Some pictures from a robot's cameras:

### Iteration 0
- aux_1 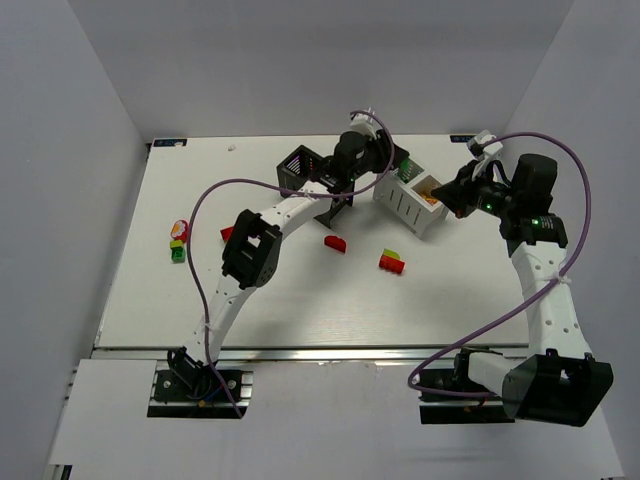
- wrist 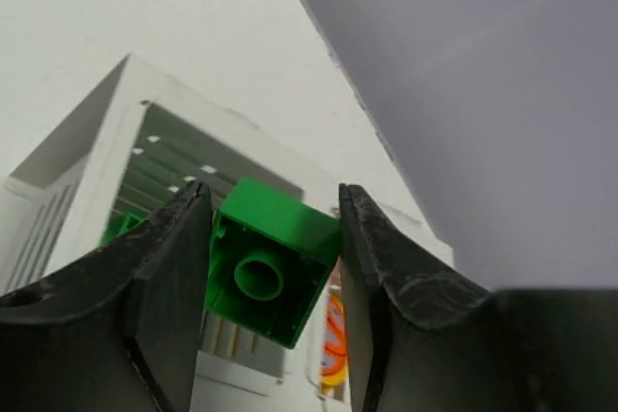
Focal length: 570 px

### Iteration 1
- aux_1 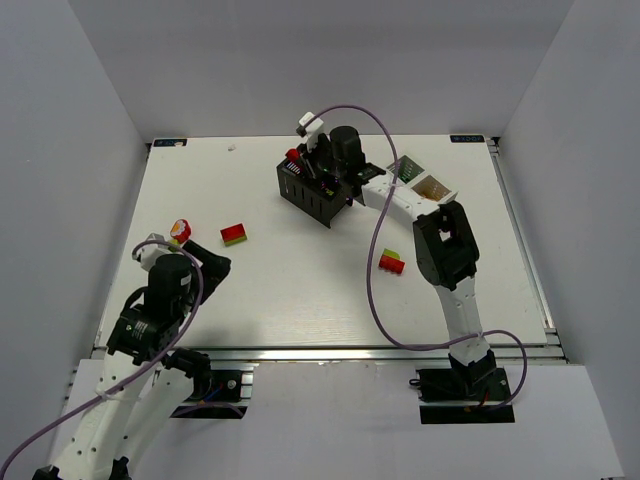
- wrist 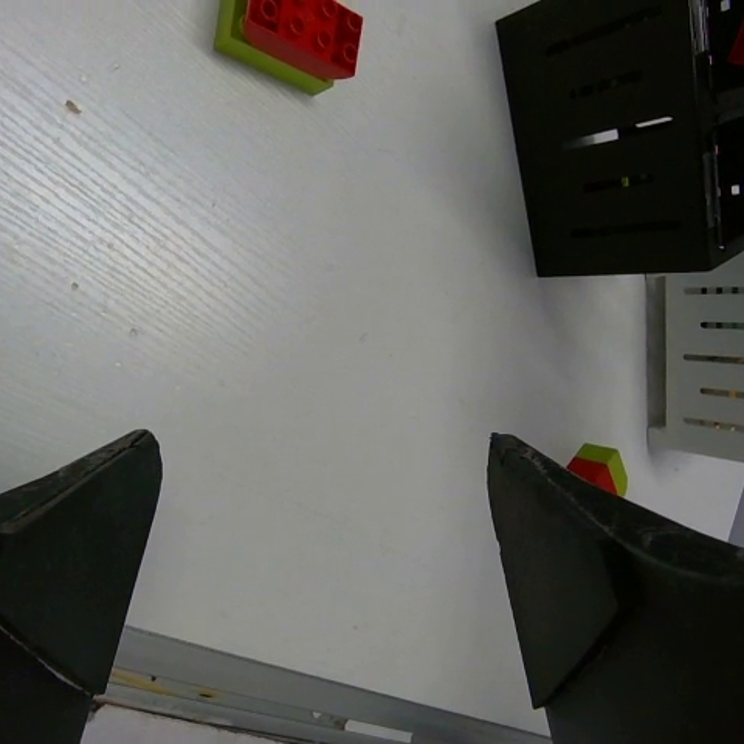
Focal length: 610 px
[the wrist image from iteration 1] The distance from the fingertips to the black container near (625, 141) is 347 mm.
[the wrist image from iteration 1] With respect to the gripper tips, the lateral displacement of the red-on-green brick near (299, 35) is 17 mm to the left.
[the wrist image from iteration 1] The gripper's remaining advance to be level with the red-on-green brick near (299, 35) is 232 mm.
